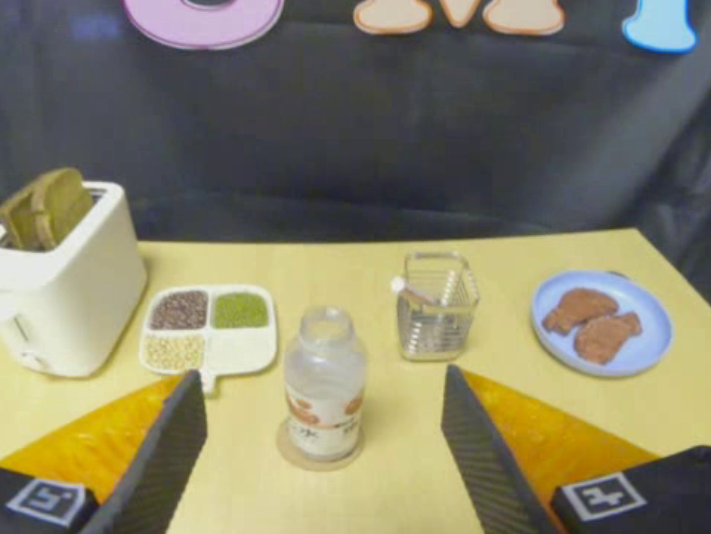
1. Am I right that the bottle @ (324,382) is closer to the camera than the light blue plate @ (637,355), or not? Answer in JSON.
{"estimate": true}
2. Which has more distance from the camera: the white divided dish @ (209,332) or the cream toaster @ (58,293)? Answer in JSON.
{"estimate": "white divided dish"}
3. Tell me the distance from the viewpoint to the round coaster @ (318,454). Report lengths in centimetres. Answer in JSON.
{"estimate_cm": 39}
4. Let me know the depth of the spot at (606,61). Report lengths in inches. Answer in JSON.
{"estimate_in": 26}
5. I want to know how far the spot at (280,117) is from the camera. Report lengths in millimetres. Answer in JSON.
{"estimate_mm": 706}
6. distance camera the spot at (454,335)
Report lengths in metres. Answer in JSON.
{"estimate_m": 0.49}
